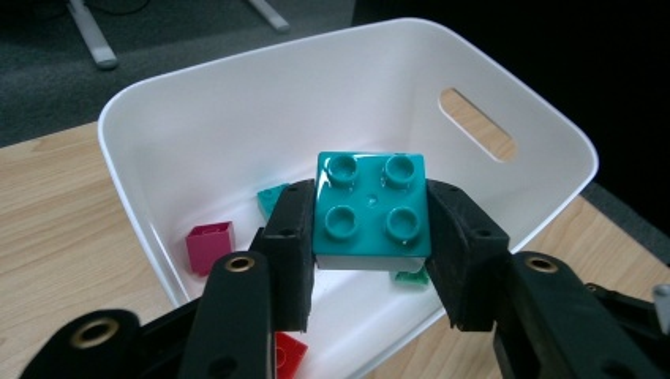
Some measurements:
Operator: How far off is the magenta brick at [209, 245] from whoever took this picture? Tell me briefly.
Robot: Maybe 25.6 cm.
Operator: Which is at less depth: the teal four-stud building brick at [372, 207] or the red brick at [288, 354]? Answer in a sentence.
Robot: Pretty sure it's the teal four-stud building brick.
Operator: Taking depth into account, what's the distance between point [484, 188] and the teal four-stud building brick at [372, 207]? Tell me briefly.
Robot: Close to 24.0 cm.
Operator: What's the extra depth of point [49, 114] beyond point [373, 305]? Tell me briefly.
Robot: Roughly 83.9 cm farther from the camera.
